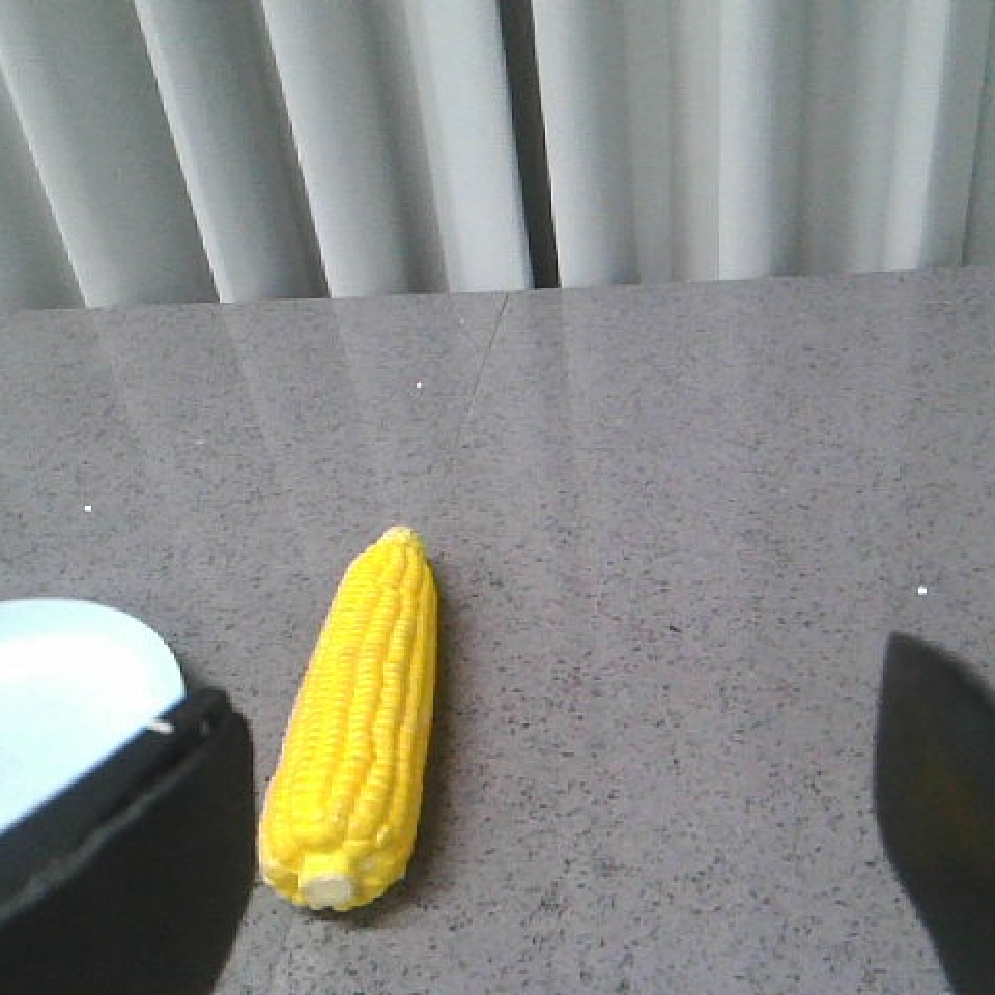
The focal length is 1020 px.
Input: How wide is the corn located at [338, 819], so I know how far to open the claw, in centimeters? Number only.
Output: 4.7
